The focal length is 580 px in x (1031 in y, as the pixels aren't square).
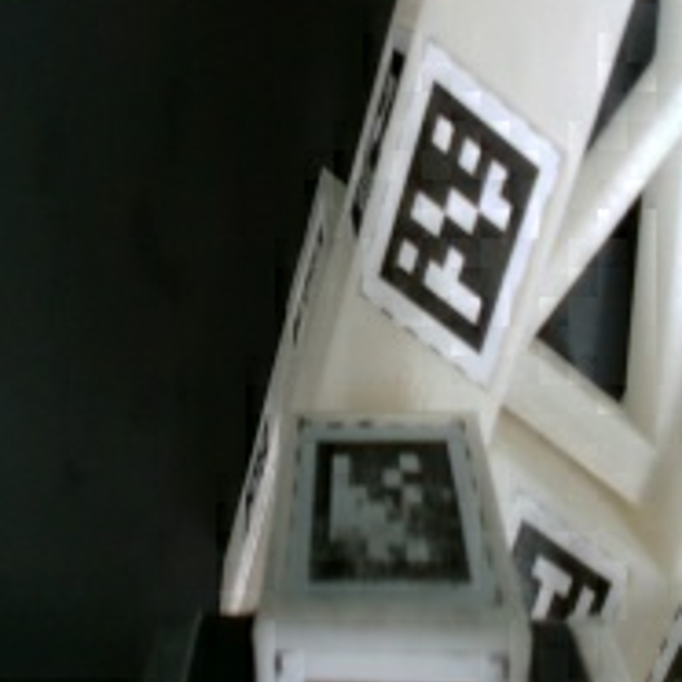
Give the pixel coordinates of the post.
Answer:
(379, 570)

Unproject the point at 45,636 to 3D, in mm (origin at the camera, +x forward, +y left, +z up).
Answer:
(215, 110, -62)

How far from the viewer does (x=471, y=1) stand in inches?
3.50

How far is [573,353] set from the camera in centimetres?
20.7

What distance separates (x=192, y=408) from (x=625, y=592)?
0.464 feet

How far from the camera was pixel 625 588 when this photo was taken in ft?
0.360

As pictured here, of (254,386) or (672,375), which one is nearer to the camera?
(672,375)

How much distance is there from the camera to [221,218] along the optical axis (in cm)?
19.2

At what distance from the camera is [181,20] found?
0.181 meters

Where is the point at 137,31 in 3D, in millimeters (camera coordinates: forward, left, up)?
(180, 63, 54)

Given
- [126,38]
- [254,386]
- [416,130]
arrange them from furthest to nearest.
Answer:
[254,386]
[126,38]
[416,130]

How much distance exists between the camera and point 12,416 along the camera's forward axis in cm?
20.0

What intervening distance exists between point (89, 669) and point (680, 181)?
0.211 m

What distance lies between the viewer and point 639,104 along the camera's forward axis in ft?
0.350

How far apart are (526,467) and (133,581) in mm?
158

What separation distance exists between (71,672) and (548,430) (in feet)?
0.615

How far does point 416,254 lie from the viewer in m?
0.095
